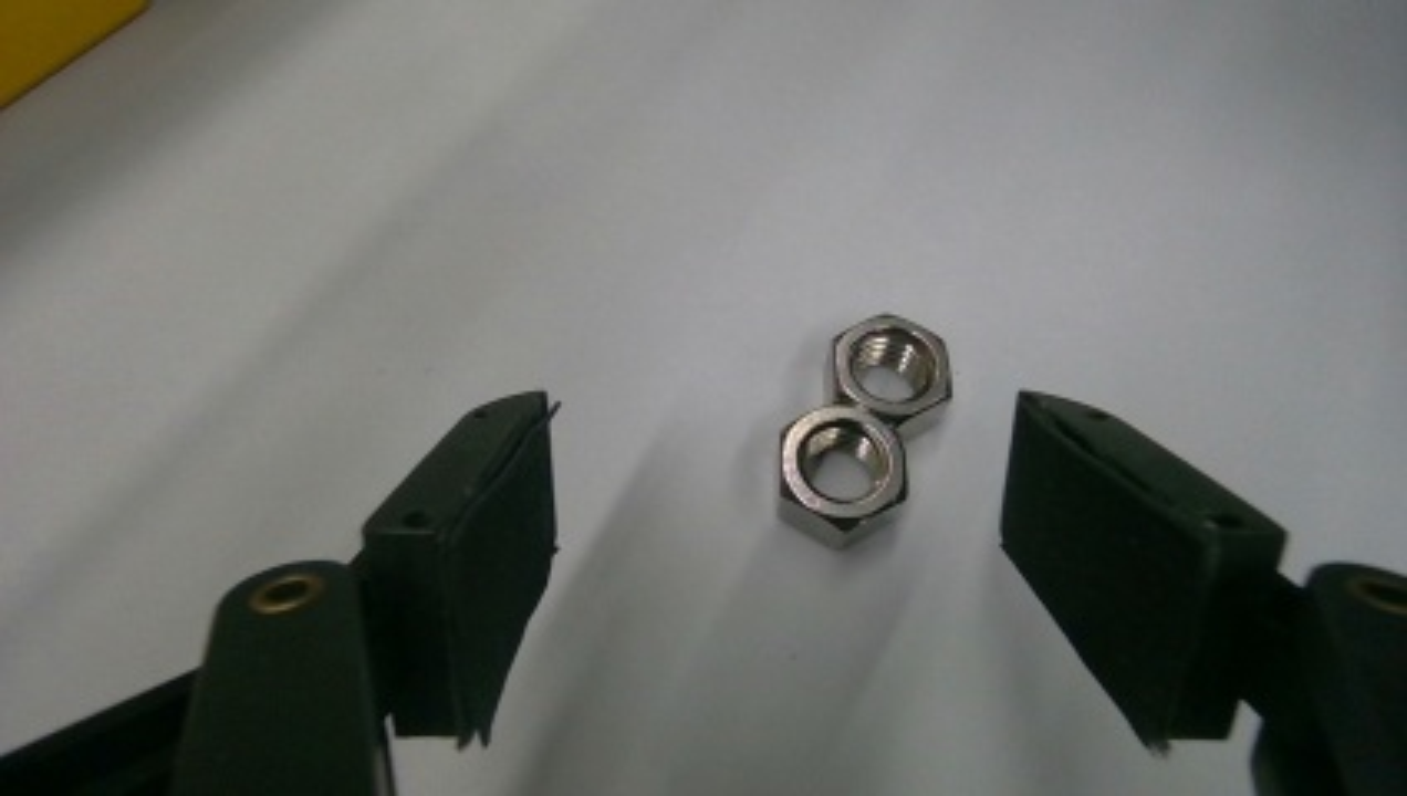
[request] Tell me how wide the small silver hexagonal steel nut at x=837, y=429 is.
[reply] 2.0cm
